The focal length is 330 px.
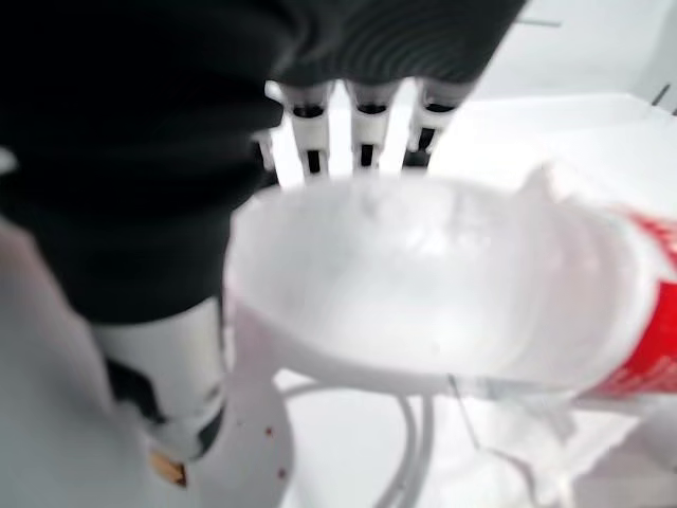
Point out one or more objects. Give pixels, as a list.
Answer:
- clear plastic bottle [445,286]

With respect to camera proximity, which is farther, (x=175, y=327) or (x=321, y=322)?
(x=321, y=322)

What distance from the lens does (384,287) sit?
5.33 inches

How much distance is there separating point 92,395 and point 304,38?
14.7 cm

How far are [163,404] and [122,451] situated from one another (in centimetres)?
8.6

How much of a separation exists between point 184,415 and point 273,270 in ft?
0.22

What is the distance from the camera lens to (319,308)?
13.8 cm

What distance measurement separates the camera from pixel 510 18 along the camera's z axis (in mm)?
81

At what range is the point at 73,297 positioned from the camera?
6.2 cm

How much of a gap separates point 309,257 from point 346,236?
1.7 cm

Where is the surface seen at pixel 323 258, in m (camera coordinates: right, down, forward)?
(0.000, -0.005, 0.135)

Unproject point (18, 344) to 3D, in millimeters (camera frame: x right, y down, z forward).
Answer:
(-104, 25, 114)

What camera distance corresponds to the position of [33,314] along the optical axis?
12.1 centimetres

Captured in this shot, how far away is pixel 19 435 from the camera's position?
10.6 centimetres

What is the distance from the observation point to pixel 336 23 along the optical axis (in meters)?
0.07

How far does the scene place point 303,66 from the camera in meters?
0.09

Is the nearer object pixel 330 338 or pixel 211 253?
pixel 211 253

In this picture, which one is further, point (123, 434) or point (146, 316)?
point (123, 434)
